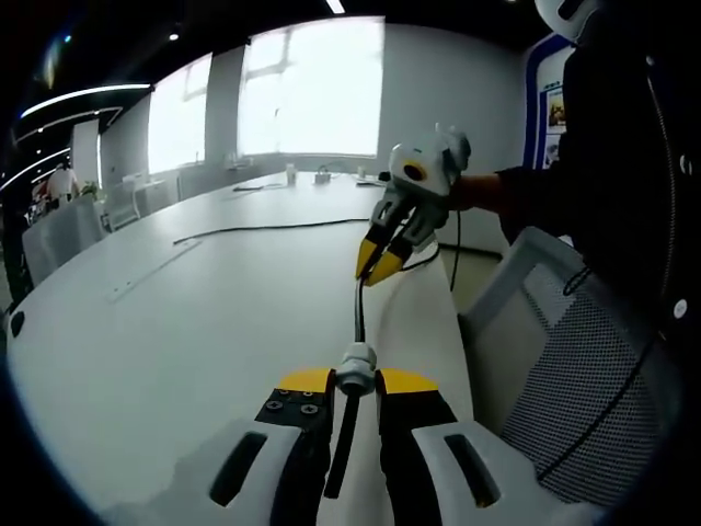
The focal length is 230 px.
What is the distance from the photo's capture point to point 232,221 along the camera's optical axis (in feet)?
2.13

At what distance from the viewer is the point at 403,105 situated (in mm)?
1907

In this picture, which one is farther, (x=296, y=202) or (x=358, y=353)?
(x=296, y=202)

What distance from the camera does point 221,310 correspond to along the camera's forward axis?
0.29m

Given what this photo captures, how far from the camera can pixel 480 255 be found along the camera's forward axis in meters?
2.39

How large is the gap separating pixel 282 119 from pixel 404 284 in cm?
282.6

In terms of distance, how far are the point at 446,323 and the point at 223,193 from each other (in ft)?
4.15

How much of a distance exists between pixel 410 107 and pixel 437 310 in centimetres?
232.5

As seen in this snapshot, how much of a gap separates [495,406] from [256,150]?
3.26 meters

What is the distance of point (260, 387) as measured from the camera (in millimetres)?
198

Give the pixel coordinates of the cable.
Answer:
[358,308]

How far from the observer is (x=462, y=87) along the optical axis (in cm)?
161.5

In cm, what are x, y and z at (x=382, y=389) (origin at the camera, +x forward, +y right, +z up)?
(8.8, 1.2, -5.3)

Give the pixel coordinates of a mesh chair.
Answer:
[581, 363]

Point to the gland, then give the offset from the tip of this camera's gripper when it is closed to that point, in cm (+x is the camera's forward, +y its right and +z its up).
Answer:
[356, 367], offset (-0.1, -0.3, 0.4)

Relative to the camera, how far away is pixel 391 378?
98 mm

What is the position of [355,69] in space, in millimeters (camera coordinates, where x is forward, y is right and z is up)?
(1857, 9, 2141)

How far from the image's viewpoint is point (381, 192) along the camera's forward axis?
3.918 feet

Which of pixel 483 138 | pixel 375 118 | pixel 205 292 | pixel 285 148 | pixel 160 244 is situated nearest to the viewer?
pixel 205 292

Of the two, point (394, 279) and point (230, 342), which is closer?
point (230, 342)
